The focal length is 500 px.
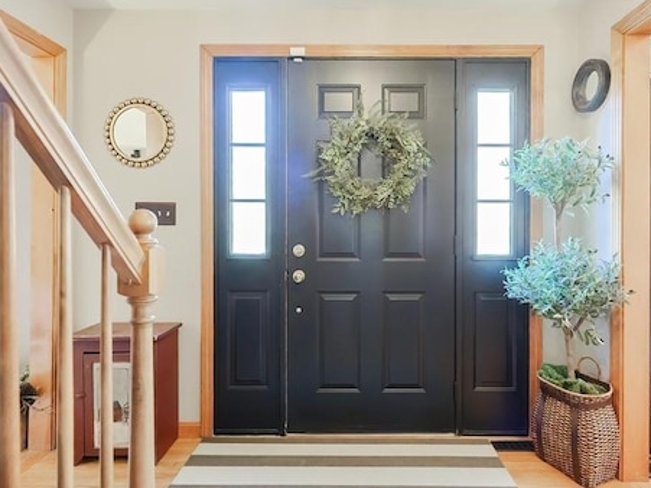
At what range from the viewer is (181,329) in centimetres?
286

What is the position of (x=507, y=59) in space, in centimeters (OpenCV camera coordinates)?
(103, -104, 272)

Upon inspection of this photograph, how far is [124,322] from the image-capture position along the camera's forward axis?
9.30ft

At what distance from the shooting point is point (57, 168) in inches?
34.7

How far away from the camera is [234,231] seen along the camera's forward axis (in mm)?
2858

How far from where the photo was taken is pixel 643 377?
2.30 m

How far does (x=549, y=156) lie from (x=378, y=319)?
1.25 m

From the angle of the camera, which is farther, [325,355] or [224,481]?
[325,355]

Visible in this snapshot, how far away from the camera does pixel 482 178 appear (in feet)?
9.08

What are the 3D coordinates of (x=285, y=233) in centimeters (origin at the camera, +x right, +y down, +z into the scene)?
(-23, -6, 280)

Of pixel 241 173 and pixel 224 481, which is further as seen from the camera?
pixel 241 173

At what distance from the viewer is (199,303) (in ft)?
9.35

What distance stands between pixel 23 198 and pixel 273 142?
1.43 meters

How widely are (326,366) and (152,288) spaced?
1.88m

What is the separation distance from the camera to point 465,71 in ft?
8.97

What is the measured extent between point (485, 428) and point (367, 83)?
6.77ft

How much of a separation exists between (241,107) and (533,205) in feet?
5.72

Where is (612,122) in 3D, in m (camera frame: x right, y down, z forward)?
(1.40, -0.59, 2.34)

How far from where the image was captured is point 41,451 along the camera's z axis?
2.70 m

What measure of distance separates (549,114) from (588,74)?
283 millimetres
